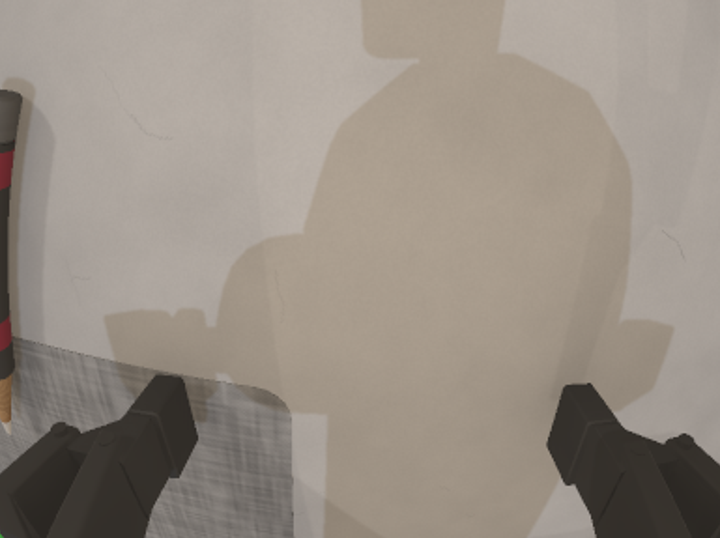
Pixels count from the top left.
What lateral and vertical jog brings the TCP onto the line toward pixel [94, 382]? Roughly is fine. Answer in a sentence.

The in-plane displacement between the gripper axis and pixel [94, 382] amounts to 0.09 meters left and 0.00 meters up.

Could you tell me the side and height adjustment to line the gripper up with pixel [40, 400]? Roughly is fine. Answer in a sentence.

The lateral and vertical move bringing the gripper in line with pixel [40, 400] is 0.13 meters left and 0.01 meters down.

